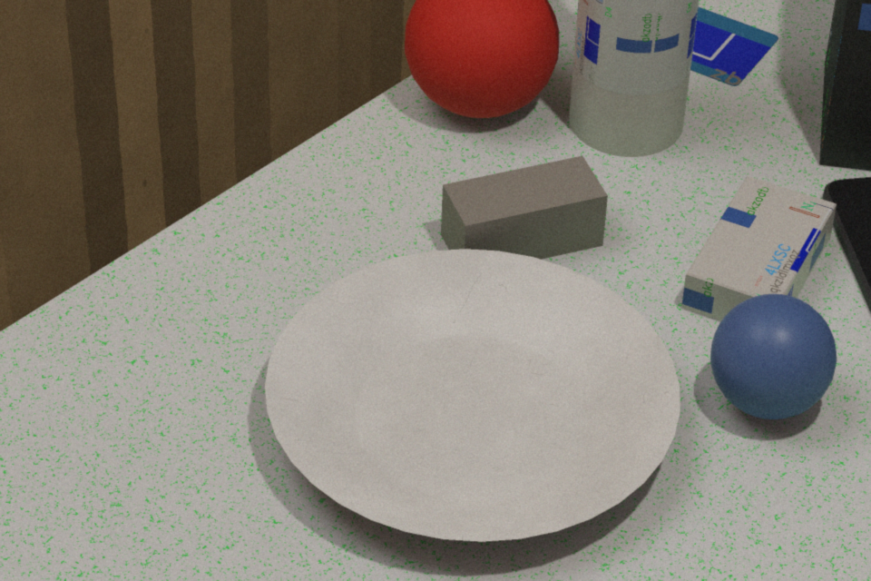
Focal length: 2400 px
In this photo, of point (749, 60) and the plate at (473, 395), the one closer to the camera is the plate at (473, 395).
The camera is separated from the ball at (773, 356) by 106.1 centimetres.
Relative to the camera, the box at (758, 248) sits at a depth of 115.2 centimetres.
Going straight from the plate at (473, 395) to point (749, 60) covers 30.6 centimetres.
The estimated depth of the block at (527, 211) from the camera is 115.4 centimetres.
